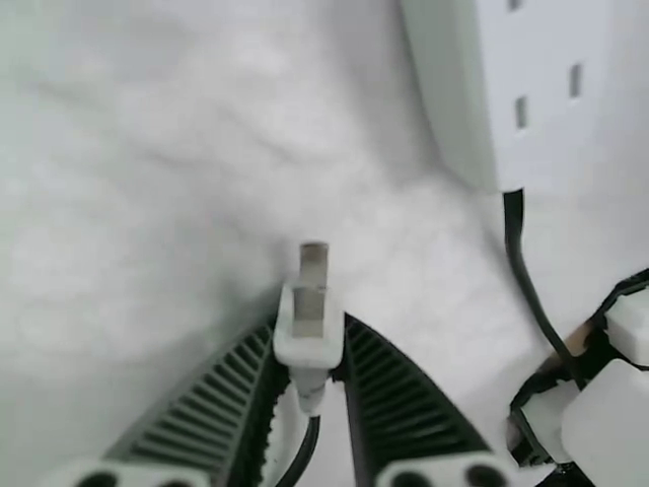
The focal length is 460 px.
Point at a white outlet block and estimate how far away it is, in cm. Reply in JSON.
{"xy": [512, 70], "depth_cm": 7.4}
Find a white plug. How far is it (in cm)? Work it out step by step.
Position in the image: (307, 339)
Endpoints: (275, 329), (343, 329)
Size in the image = 343 - 275 = 68 px
Real size ≈ 1.5 cm
Distance from the camera = focal length · real size / size in the image = 460 · 1.5 / 68 = 10.1 cm
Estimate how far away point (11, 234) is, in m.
0.08
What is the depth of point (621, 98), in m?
0.12
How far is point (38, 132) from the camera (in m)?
0.07
